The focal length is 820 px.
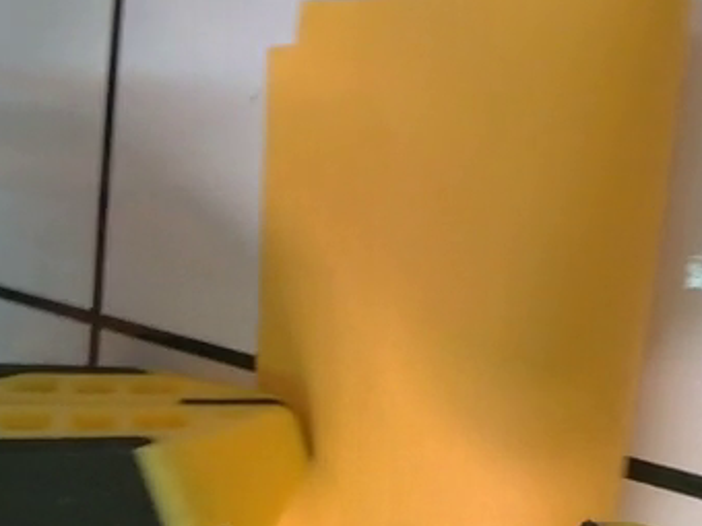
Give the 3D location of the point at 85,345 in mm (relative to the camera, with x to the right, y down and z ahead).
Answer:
(-67, 21, 211)

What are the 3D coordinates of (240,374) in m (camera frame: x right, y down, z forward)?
(-0.024, 0.025, 0.184)

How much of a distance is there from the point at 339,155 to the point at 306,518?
0.077 meters

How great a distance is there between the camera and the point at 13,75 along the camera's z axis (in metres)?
0.221

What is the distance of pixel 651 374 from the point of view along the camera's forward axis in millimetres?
134

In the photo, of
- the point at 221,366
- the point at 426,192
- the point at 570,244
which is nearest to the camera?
the point at 570,244

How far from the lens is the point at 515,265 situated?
0.138m

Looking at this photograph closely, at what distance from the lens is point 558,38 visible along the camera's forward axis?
0.129 meters

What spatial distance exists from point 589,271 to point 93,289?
0.423ft

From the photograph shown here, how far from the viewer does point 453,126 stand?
14.7 centimetres

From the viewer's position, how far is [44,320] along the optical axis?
0.220 m

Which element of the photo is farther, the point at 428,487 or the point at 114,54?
the point at 114,54

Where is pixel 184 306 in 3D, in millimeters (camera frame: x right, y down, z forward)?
(-38, 10, 191)

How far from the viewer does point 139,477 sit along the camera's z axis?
0.135m

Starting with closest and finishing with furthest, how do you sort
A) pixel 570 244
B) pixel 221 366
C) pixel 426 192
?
pixel 570 244
pixel 426 192
pixel 221 366

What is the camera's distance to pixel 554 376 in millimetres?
136

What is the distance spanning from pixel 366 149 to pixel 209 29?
0.164 ft

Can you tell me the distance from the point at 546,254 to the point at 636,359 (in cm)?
2.3

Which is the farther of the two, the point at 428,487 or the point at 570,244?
the point at 428,487

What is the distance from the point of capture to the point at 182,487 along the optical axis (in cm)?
13.7

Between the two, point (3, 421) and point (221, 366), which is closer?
point (3, 421)

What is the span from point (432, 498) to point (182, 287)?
77 mm

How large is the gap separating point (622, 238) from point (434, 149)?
0.039 metres
